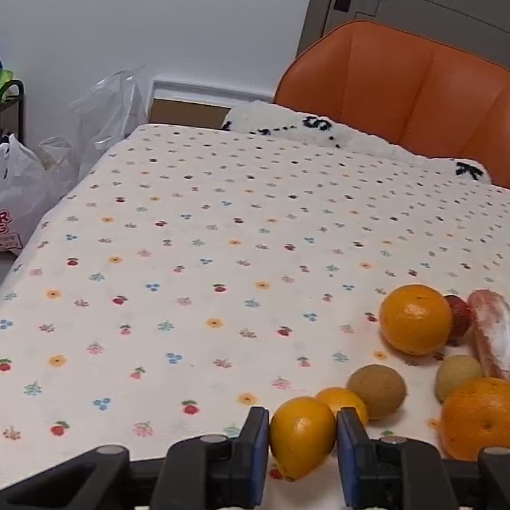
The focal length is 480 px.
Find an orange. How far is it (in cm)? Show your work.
Location: (414, 316)
Edges: (378, 320), (452, 320)
Span in the image = 452 − 378 = 74 px
Real span ≈ 4.0 cm
Depth = focal length × real span / span in the image = 480 × 4.0 / 74 = 25.9 cm
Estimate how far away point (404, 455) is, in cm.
10.0
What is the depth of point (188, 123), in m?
1.562
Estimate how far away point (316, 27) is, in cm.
148.1
